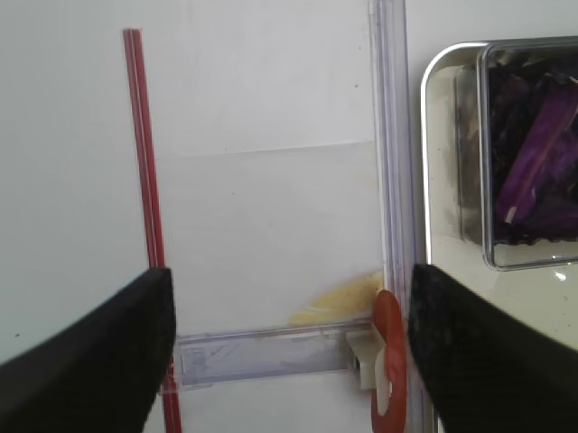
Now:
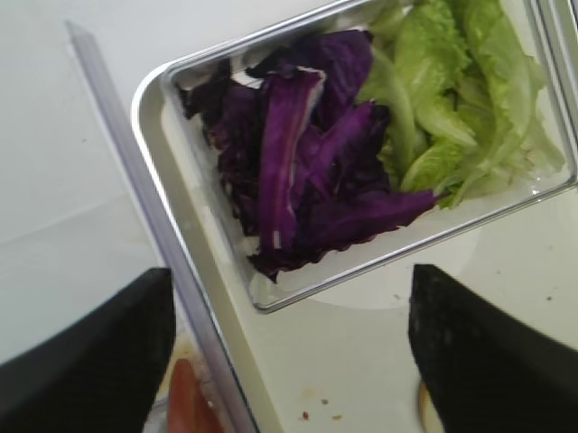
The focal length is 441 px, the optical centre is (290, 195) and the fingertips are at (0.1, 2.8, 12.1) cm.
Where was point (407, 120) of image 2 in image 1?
out of view
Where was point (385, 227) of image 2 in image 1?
out of view
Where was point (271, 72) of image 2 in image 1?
[547, 74]
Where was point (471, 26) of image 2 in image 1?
out of view
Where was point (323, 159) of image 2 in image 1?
[569, 159]
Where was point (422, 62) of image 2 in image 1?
out of view
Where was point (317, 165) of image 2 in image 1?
[562, 163]
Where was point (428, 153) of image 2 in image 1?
out of view
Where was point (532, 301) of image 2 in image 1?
out of view
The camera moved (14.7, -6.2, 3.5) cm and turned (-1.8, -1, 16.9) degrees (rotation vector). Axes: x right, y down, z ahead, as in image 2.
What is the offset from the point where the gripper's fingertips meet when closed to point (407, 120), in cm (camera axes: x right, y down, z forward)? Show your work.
Same point in image 1: out of view, so can't triangulate
Estimated depth ≈ 23.5 cm
Right of the camera = (x - centre x) * depth / focal length = (407 - 290) * 23.5 / 441 = 6.2 cm
Down from the camera = (y - centre y) * depth / focal length = (120 - 195) * 23.5 / 441 = -4.0 cm
Offset = (right, down, depth) - fingertips = (6.2, -4.0, 23.5) - (0.1, 2.8, 12.1) = (6.1, -6.8, 11.4) cm
Between the fingers? no
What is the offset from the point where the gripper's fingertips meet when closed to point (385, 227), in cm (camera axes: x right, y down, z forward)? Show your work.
Same point in image 1: out of view, so can't triangulate
Estimated depth ≈ 25.1 cm
Right of the camera = (x - centre x) * depth / focal length = (385 - 290) * 25.1 / 441 = 5.4 cm
Down from the camera = (y - centre y) * depth / focal length = (227 - 195) * 25.1 / 441 = 1.8 cm
Offset = (right, down, depth) - fingertips = (5.4, 1.8, 25.1) - (0.1, 2.8, 12.1) = (5.3, -1.0, 13.0) cm
Between the fingers? no
